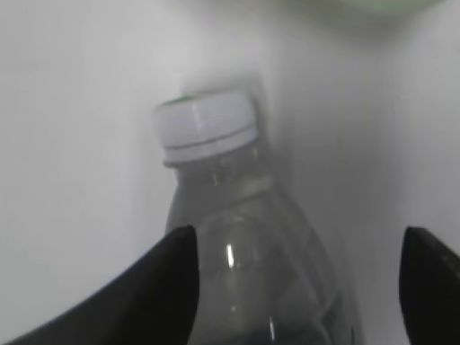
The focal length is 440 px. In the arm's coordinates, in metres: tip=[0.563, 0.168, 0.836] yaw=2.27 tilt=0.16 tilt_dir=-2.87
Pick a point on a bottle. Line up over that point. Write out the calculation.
Bottle: at (272, 242)
Where the gripper would land: (284, 191)
Gap right in the picture ≈ -0.005 m
Gap up in the picture ≈ -0.015 m
Picture right, in the arm's axes = (cos(yaw), sin(yaw)) = (cos(2.27), sin(2.27)) = (-0.644, 0.765)
Picture up, in the arm's axes = (-sin(yaw), cos(yaw)) = (-0.765, -0.644)
Move = gap right * picture right + gap up * picture up = -0.005 * (-0.644, 0.765) + (-0.015) * (-0.765, -0.644) = (0.015, 0.006) m
Target = tip + move = (0.563, 0.168) + (0.015, 0.006) = (0.578, 0.174) m
Length of the move = sqrt(0.015^2 + 0.006^2) = 0.016 m
Lined up to begin with (within 0.02 m)? 0.016 < 0.02, so yes
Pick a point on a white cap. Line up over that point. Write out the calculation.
White cap: at (204, 125)
Where the gripper would land: (284, 191)
Gap right in the picture ≈ -0.029 m
Gap up in the picture ≈ 0.029 m
Picture right, in the arm's axes = (cos(yaw), sin(yaw)) = (cos(2.27), sin(2.27)) = (-0.644, 0.765)
Picture up, in the arm's axes = (-sin(yaw), cos(yaw)) = (-0.765, -0.644)
Move = gap right * picture right + gap up * picture up = -0.029 * (-0.644, 0.765) + 0.029 * (-0.765, -0.644) = (-0.004, -0.041) m
Target = tip + move = (0.563, 0.168) + (-0.004, -0.041) = (0.559, 0.127) m
Length of the move = sqrt((-0.004)^2 + (-0.041)^2) = 0.041 m
Lined up to begin with (within 0.02 m)? 0.041 >= 0.02, so no
